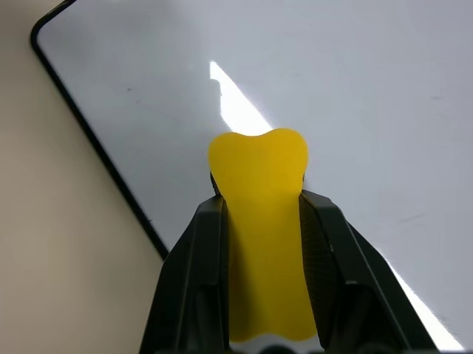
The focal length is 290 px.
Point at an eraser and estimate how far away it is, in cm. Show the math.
Location: (260, 221)
Opposite edges: (257, 135), (267, 333)
Size in pixels = sqrt((267 - 257)^2 + (333 - 135)^2) = 198 px
Real size: about 6.2 cm
Distance = focal length * real size / size in pixels = 290 * 6.2 / 198 = 9.1 cm
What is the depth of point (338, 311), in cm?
6.4
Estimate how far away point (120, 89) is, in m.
0.153
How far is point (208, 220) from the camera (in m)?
0.077
